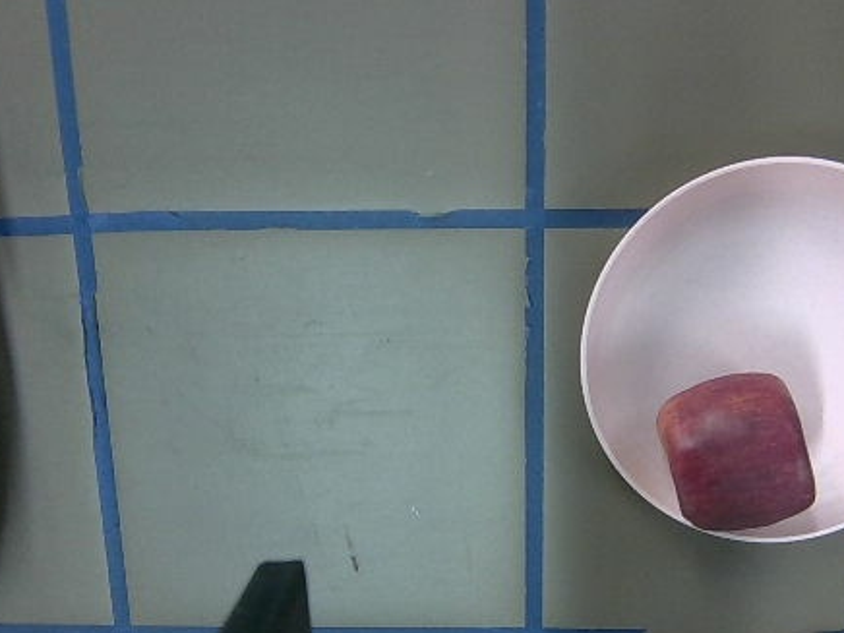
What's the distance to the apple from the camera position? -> 16.2 in from the camera.
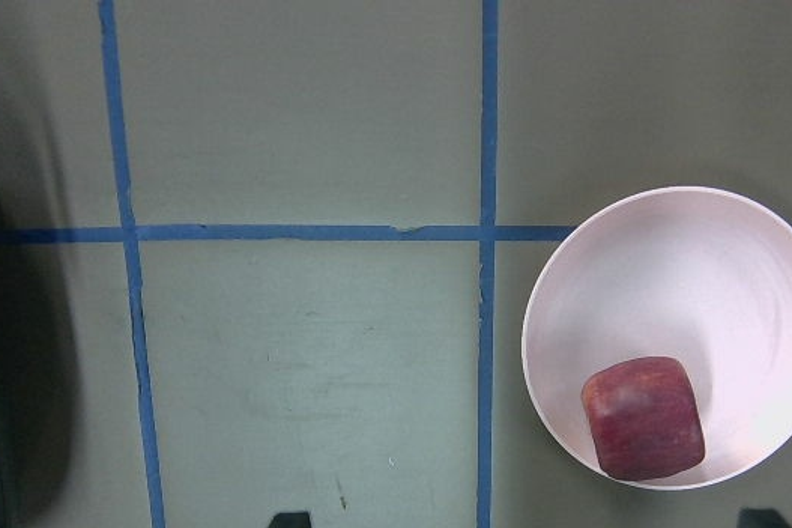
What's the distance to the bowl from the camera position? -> 18.1 in from the camera.
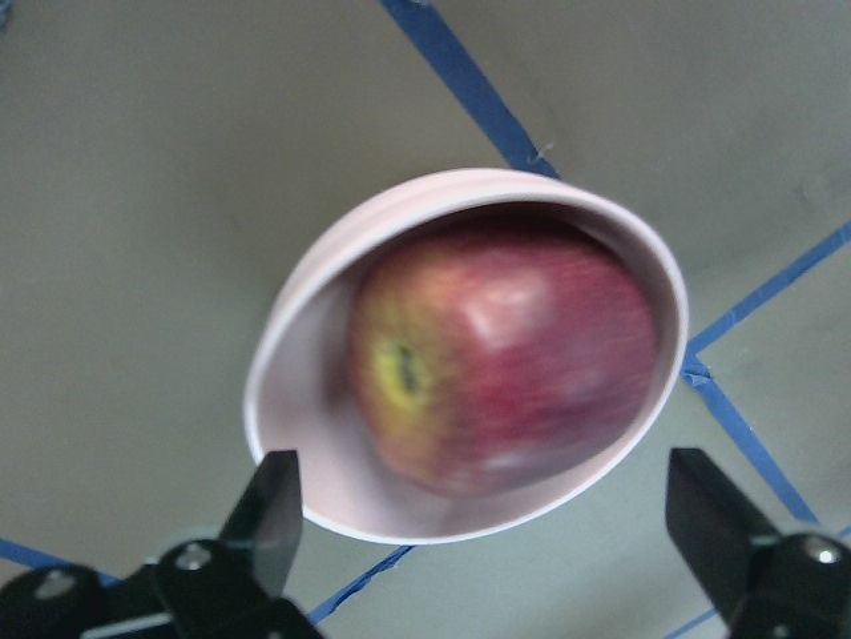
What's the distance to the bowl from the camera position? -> 7.8 in from the camera.
